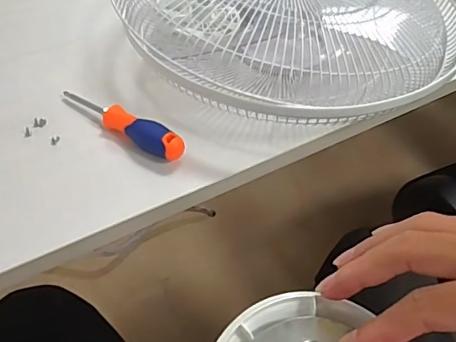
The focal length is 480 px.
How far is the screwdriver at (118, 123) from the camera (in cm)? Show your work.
Edge pixels: (65, 90), (183, 154)
True size across the line of sight ~ 15.3 cm
Size in pixels = sqrt((183 - 65)**2 + (154 - 90)**2) = 134 px
Depth = focal length * true size / size in pixels = 480 * 15.3 / 134 = 54.8 cm
